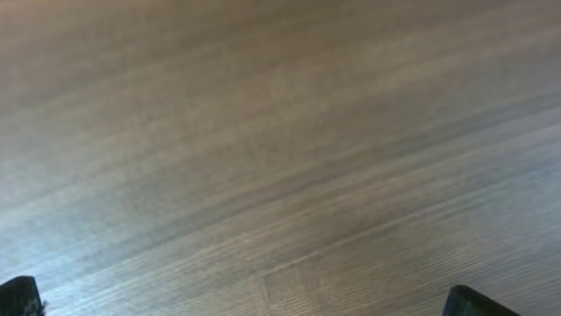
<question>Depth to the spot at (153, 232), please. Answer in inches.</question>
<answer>~11.8 inches.</answer>
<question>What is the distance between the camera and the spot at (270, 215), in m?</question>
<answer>~0.309 meters.</answer>
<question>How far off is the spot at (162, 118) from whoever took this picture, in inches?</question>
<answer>~12.6 inches.</answer>
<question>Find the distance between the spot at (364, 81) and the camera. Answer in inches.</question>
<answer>~13.3 inches.</answer>
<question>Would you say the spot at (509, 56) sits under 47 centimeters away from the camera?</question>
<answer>Yes.</answer>
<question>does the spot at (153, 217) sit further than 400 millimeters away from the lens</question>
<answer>No.</answer>
